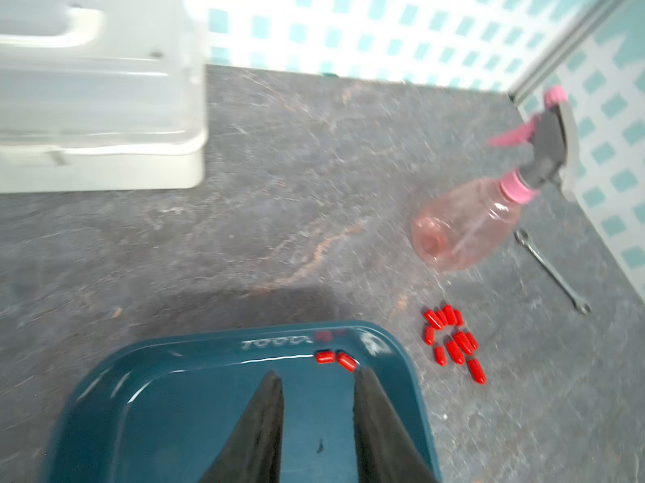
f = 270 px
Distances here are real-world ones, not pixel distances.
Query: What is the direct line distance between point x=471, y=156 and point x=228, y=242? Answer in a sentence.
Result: The distance from point x=471, y=156 to point x=228, y=242 is 17.1 inches.
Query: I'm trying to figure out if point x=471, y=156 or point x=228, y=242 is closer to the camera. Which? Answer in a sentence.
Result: Between point x=471, y=156 and point x=228, y=242, the one closer to the camera is point x=228, y=242.
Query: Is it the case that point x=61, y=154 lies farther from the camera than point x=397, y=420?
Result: Yes.
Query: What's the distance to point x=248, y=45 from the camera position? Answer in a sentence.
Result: The distance between the lens and point x=248, y=45 is 16.4 inches.
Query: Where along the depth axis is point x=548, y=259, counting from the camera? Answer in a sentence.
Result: The depth of point x=548, y=259 is 16.8 inches.
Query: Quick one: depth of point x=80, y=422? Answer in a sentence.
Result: The depth of point x=80, y=422 is 6.6 inches.
